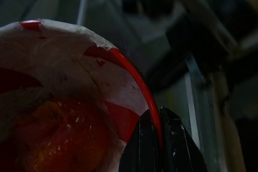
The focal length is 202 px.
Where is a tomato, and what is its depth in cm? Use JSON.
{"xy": [61, 140], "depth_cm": 13.0}
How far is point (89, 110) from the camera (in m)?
0.14
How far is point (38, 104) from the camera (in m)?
0.15
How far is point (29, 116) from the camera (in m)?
0.14
